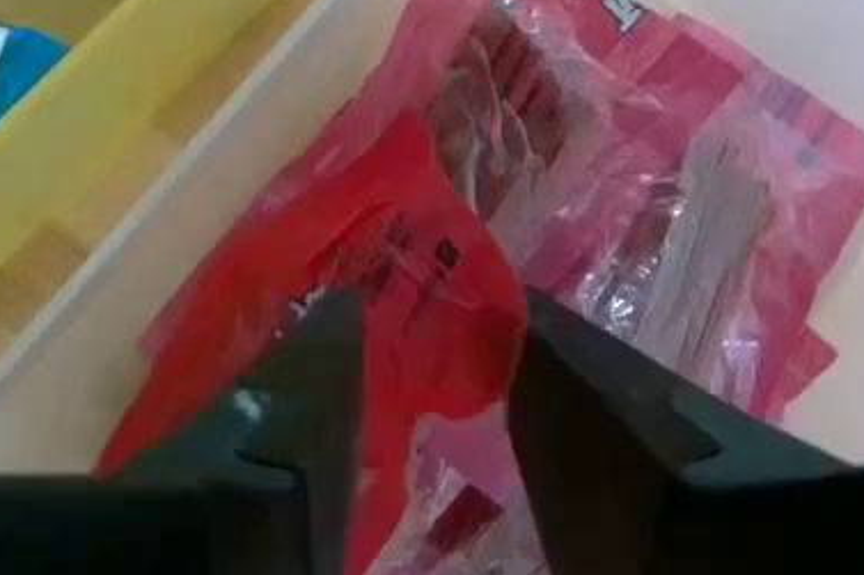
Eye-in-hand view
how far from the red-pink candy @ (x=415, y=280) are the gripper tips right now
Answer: 0.9 cm
